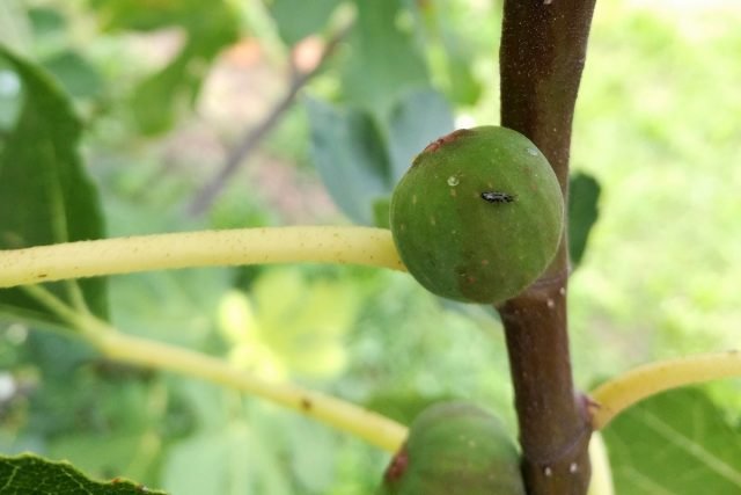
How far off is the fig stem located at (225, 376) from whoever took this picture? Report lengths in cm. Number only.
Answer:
28.7
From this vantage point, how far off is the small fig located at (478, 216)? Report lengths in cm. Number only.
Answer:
20.7
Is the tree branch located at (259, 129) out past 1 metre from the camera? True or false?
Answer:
False
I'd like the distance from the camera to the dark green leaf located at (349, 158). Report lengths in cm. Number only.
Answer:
35.4
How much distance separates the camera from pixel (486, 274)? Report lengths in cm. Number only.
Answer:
21.0
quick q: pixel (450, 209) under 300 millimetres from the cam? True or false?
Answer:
True
